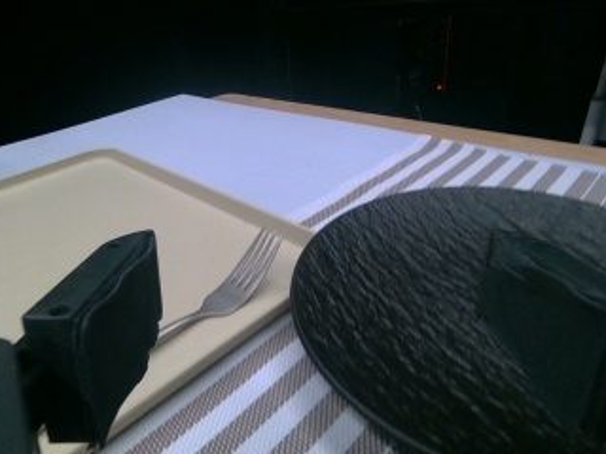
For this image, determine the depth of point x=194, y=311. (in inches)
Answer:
9.4in.
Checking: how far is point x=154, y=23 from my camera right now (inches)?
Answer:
35.2in.
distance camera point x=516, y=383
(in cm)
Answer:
17.3cm.
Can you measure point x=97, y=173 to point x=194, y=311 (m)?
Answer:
0.278m.
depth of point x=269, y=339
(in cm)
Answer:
21.7cm.
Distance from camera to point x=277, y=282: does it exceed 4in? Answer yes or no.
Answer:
Yes.
